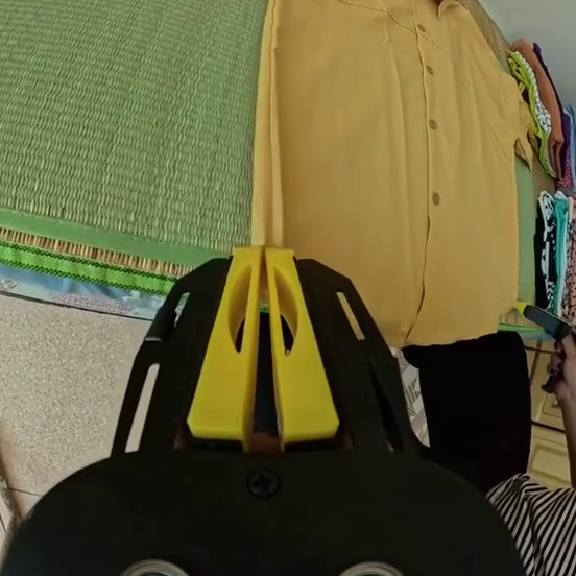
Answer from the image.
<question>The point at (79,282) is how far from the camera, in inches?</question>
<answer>8.7in.</answer>
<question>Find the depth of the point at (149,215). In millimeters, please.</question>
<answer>238mm.</answer>
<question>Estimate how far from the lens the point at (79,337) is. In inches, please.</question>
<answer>31.5in.</answer>
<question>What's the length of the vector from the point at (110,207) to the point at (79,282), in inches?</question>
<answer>2.9in.</answer>
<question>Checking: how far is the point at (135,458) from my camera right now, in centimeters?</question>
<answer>5.1cm.</answer>
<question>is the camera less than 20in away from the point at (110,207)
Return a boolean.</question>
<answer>True</answer>
